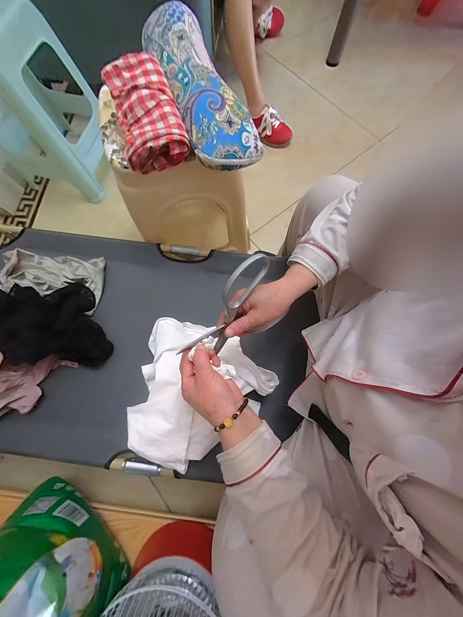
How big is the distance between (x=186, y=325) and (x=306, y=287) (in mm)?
335

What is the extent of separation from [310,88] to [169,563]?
1.82 m

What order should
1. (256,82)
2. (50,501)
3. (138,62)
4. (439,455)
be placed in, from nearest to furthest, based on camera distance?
1. (439,455)
2. (138,62)
3. (50,501)
4. (256,82)

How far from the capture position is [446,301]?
209 mm

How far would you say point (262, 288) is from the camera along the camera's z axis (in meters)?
0.32

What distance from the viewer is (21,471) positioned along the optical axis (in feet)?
2.28

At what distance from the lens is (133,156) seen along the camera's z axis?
377mm

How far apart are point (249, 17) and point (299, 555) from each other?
130.1 cm

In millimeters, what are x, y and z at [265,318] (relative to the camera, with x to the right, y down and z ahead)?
(51, 15, 317)

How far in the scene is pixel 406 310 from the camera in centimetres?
24.2

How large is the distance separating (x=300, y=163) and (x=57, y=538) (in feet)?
4.74

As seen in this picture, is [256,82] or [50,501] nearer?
[50,501]

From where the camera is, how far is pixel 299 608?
0.19m

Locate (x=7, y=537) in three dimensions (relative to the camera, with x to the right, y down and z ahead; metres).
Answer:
(-0.441, 0.452, 0.419)

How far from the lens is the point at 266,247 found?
0.85 meters

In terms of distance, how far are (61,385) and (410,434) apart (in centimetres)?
67.1

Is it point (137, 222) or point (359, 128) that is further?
point (359, 128)

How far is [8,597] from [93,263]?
1.983 feet

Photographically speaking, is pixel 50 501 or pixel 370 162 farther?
pixel 370 162

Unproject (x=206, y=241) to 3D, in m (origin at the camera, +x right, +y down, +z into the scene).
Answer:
(-0.101, -0.273, 0.862)

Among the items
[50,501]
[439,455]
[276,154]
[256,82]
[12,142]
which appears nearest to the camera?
[439,455]

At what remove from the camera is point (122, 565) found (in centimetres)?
51.0

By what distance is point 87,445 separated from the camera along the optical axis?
0.47 meters
